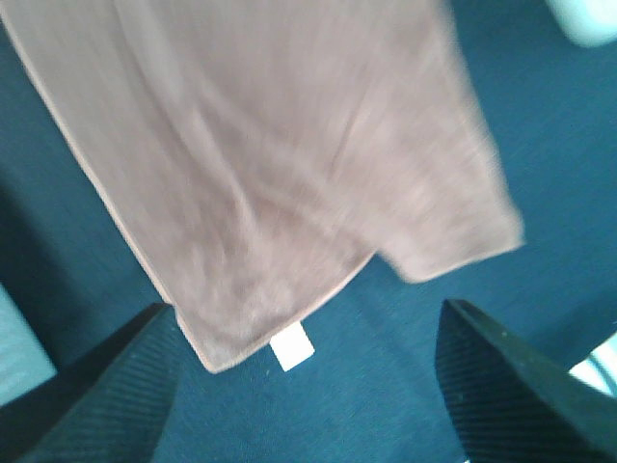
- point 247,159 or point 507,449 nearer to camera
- point 507,449
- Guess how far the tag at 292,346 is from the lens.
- around 408 mm
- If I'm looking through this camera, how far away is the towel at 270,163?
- around 417 mm
